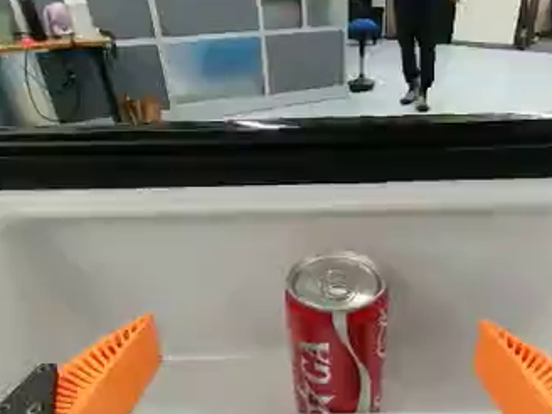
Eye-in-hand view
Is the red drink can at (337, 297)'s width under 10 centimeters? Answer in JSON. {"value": true}
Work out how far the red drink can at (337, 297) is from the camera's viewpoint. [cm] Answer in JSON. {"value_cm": 20.4}
